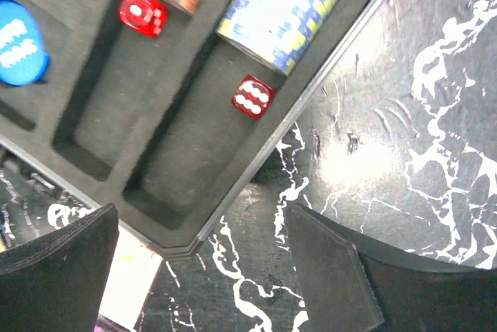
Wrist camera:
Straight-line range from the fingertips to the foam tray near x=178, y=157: 0.048 m.
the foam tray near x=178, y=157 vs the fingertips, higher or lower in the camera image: Higher.
